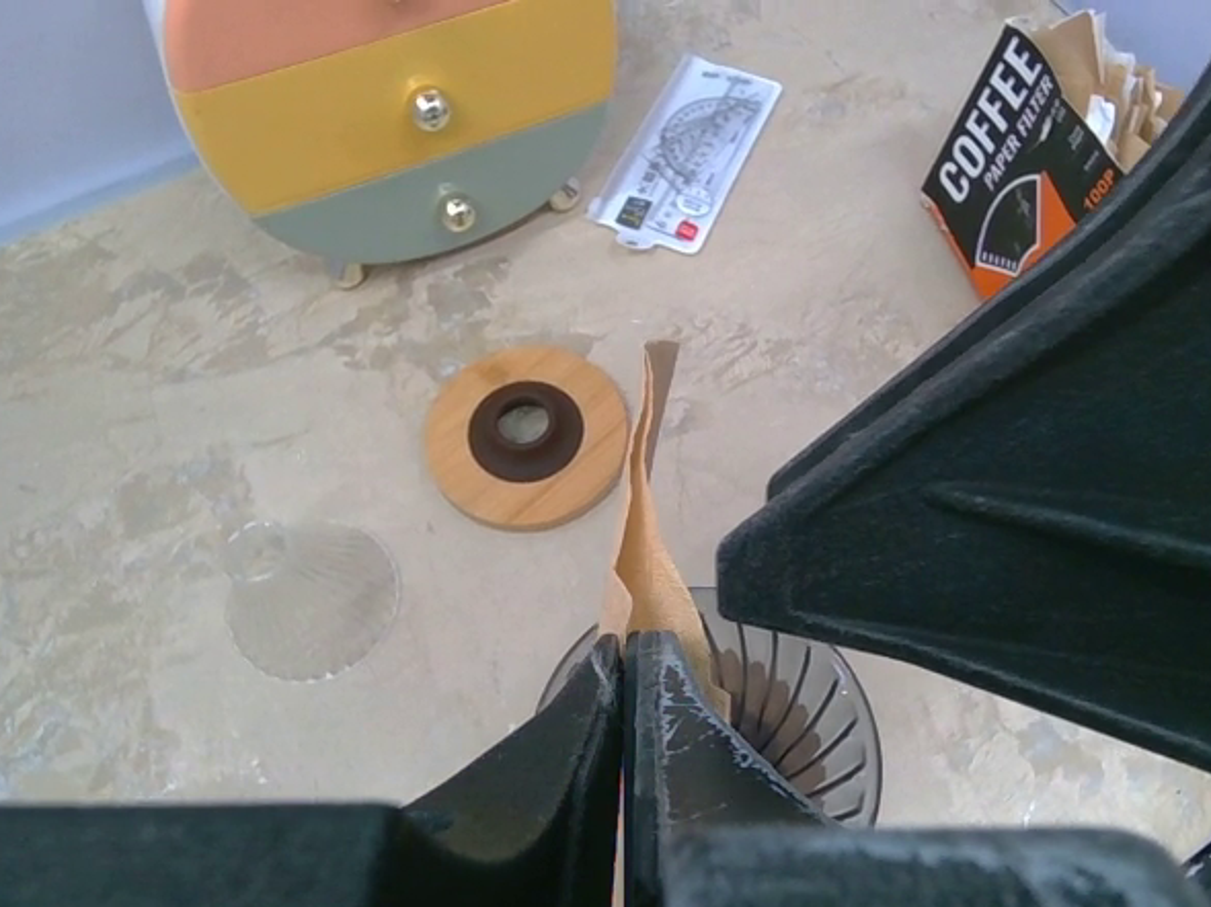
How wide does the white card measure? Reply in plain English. About 80 millimeters.
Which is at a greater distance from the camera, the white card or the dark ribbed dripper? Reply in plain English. The white card is farther.
